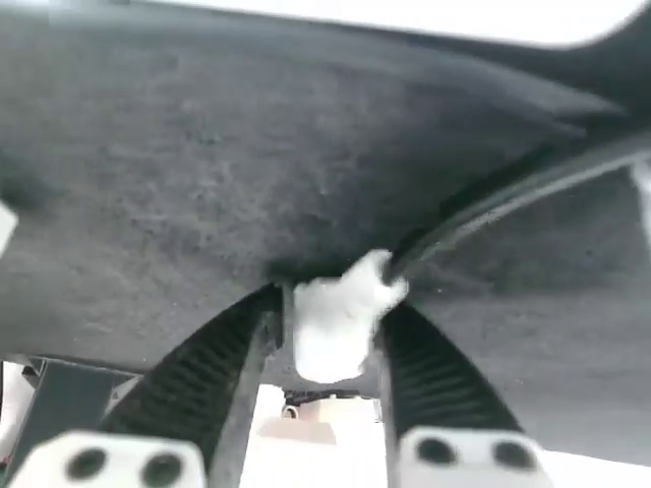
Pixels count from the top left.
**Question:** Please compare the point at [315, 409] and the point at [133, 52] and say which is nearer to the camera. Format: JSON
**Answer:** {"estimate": "point at [133, 52]"}

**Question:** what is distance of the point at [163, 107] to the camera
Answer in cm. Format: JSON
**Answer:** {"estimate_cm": 7.1}

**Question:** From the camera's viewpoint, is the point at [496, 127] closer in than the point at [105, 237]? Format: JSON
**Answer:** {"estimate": true}

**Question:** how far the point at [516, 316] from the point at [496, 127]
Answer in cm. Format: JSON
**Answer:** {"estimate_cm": 7.7}

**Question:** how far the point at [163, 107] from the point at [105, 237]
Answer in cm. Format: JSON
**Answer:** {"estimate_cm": 5.4}

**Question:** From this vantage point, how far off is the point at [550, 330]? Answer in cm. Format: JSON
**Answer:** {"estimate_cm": 13.5}

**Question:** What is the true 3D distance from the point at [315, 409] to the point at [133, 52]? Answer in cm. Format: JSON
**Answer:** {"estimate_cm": 21.3}

